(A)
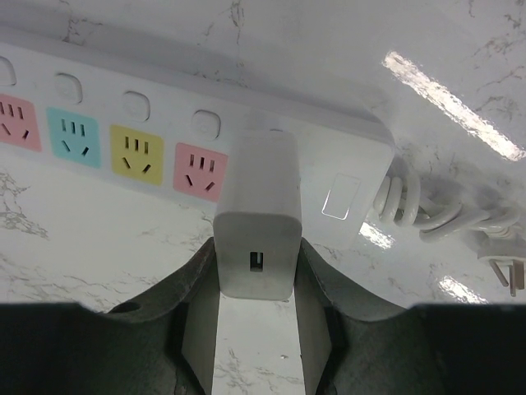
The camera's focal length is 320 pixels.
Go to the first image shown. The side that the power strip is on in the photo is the right.
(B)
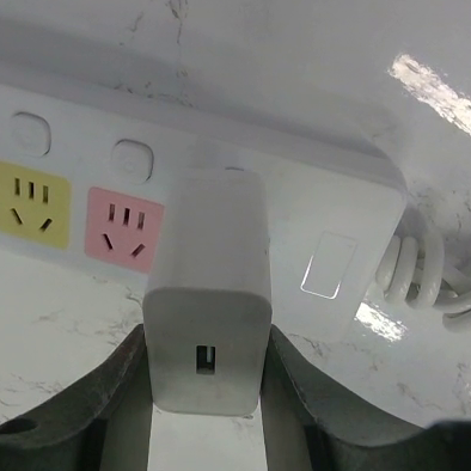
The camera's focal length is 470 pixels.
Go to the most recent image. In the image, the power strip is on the right.
